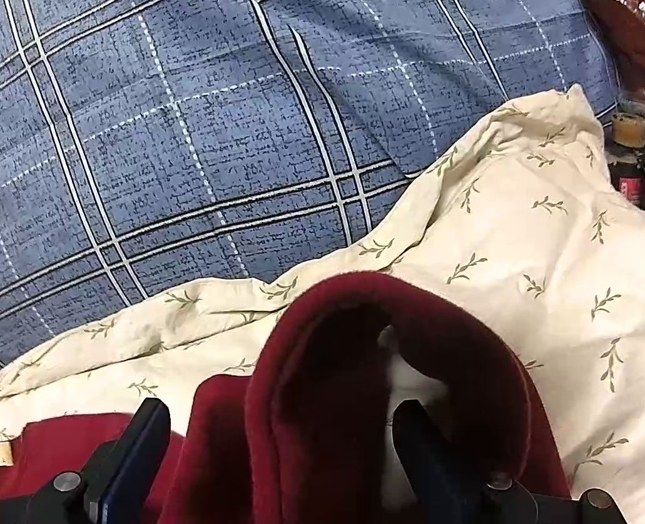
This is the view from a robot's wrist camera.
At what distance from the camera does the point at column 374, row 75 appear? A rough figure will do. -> about 21 cm
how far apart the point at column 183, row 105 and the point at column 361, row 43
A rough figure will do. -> about 11 cm
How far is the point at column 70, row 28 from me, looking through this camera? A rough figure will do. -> about 18 cm
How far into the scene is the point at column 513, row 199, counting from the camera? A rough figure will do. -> about 21 cm
